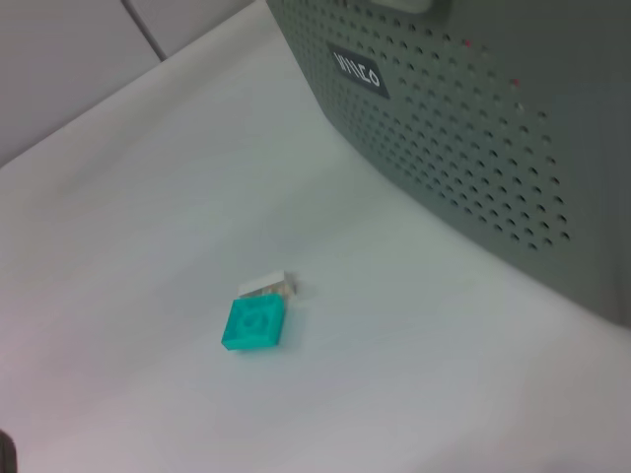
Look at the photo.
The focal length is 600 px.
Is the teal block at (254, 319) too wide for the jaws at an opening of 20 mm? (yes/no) Yes.
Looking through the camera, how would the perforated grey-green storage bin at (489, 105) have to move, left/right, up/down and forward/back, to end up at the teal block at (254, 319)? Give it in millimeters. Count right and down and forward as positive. -101, 96, 129
